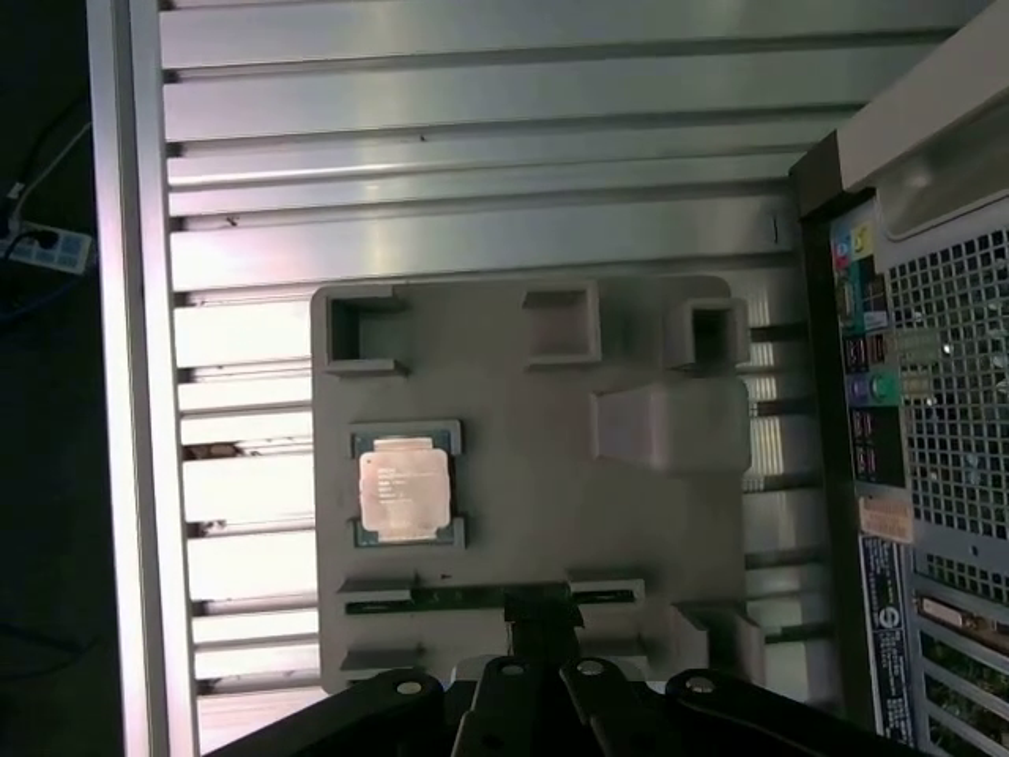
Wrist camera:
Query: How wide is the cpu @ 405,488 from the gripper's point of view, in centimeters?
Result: It's about 4.4 cm across.
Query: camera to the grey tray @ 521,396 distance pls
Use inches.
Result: Looks like 12.6 in.
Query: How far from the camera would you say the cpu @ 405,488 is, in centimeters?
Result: Estimated at 30.1 cm.
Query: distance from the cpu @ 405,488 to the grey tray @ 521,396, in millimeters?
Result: About 73 mm, straight-line.
